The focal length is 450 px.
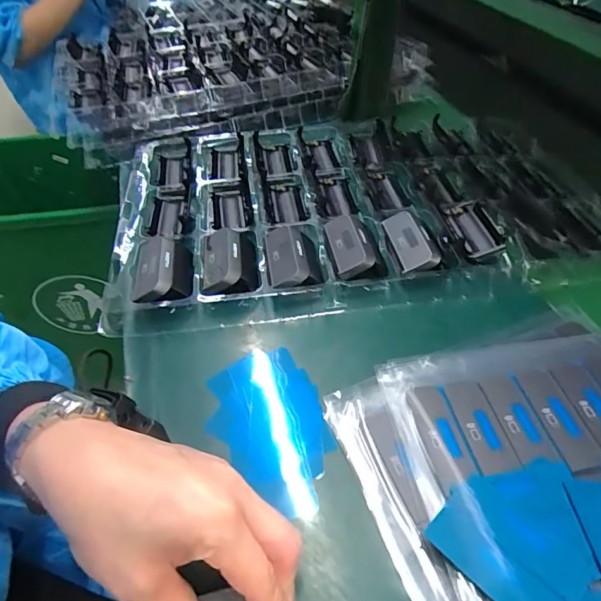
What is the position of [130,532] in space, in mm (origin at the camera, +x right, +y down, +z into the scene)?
(-72, 98, 188)

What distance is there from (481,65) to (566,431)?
86.0 centimetres

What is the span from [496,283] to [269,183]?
265 millimetres

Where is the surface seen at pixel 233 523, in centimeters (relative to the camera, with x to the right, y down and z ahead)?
(-2.9, 9.9, 19.7)

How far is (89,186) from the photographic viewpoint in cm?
102.3

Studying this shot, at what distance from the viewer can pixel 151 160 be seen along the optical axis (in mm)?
553

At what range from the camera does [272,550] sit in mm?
213

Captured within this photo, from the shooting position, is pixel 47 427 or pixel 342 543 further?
pixel 342 543

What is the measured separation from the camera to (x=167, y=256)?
396mm

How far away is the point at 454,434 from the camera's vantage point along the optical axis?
28.5 cm

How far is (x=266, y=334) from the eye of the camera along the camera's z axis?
37.3 cm

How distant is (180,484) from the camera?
202mm

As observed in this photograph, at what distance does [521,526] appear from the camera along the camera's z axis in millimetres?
244

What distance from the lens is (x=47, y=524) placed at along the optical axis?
0.350 m

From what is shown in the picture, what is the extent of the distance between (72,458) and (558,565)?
24.7cm

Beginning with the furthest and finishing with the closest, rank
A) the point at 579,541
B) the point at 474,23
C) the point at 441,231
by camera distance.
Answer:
the point at 474,23 → the point at 441,231 → the point at 579,541

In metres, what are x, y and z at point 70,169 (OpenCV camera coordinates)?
(-0.518, -0.296, 1.004)

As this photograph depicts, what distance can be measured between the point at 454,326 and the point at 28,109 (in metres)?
1.153

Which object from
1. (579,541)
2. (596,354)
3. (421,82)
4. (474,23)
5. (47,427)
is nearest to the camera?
(47,427)

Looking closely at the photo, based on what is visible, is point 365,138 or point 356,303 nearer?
point 356,303

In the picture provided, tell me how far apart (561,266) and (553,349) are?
112mm

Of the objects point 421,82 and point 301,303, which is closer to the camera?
point 301,303

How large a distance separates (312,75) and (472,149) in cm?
23.6
